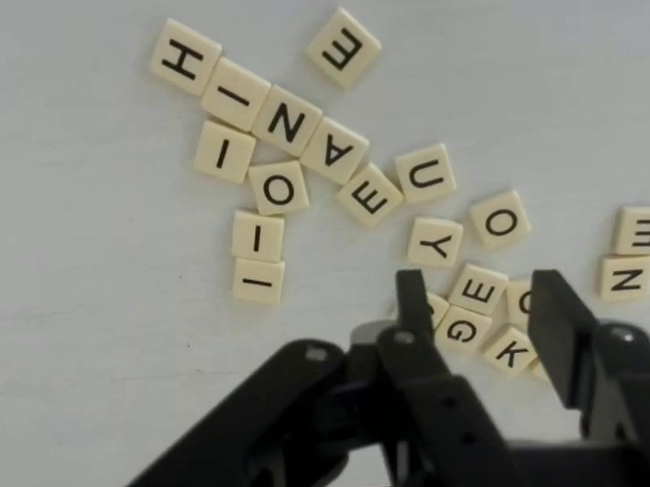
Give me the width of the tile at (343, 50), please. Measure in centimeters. 1.9
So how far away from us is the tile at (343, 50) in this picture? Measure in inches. 7.5
